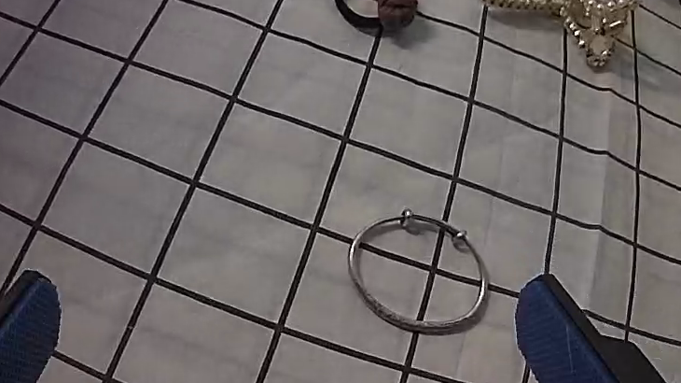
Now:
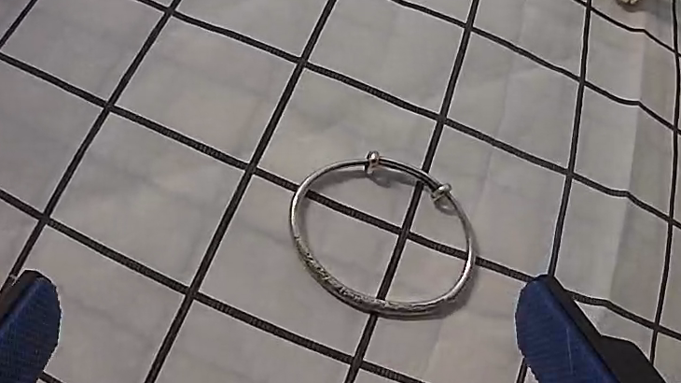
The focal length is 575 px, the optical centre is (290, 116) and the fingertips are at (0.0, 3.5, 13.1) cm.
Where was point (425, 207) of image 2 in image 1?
[447, 248]
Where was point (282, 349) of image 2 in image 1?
[351, 365]
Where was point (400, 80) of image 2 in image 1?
[422, 149]
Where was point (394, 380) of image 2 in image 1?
[434, 380]
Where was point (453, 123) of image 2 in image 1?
[464, 181]
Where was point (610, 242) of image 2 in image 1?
[588, 266]
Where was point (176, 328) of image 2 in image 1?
[270, 356]
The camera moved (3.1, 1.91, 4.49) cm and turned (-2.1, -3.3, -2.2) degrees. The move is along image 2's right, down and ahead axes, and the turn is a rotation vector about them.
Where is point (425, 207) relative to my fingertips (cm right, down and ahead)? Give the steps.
In image 1: (447, 248)
Lens distortion: too large to triangulate
Estimated depth ≈ 16.5 cm
Right of the camera ≈ 4.0 cm
Down from the camera ≈ 2.7 cm
Offset = (right, down, depth) - fingertips = (4.0, 2.7, 16.5) - (0.0, 3.5, 13.1) = (4.0, -0.8, 3.4) cm
Would the fingertips close on that exact spot? no
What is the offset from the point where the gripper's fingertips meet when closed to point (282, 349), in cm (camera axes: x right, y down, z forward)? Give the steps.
In image 1: (351, 365)
Lens distortion: large, but it mostly cancels out here
Without the rotation = (351, 365) rotated by (2.1, 3.3, 2.2) degrees = (374, 345)
Parallax in x = 374 - 282 = 92 px
Pixels from centre = 374 - 290 = 84 px
Depth = (focal length × move right - pixels from centre × move ahead) / parallax = (575 × 3.1 - 84 × 4.49) / 92 = (1782.5 - 377.16) / 92 = 1405.34 / 92 = 15.3 cm
Right of the camera ≈ -0.2 cm
Down from the camera ≈ 6.5 cm
Offset = (right, down, depth) - fingertips = (-0.2, 6.5, 15.3) - (0.0, 3.5, 13.1) = (-0.2, 3.0, 2.2) cm
Would the fingertips close on that exact spot? no
